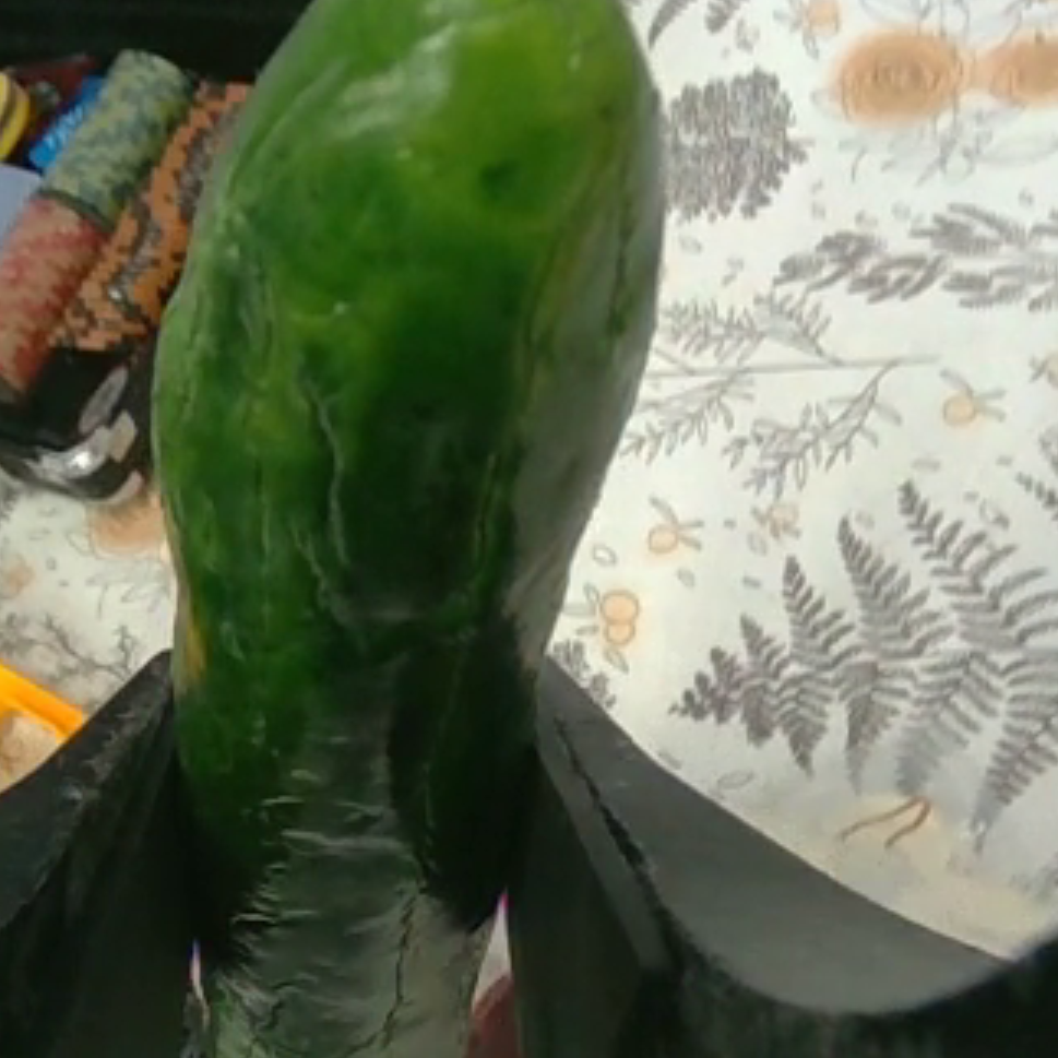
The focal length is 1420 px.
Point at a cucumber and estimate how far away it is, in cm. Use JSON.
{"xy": [407, 332], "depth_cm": 6.7}
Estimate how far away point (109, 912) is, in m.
0.092
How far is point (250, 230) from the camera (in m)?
0.069
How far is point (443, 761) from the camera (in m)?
0.098
